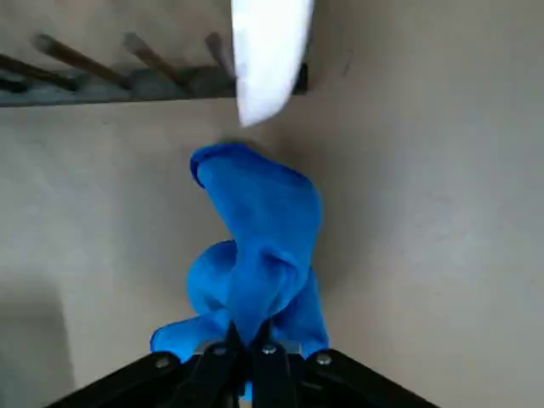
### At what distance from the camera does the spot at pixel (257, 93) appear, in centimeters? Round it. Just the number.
13

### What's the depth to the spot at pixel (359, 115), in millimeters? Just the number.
271

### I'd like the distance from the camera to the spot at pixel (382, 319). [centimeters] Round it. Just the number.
31

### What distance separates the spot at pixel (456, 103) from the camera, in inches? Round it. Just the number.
11

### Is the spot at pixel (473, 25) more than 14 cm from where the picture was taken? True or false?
True

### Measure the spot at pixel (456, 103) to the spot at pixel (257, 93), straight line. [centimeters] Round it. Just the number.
21

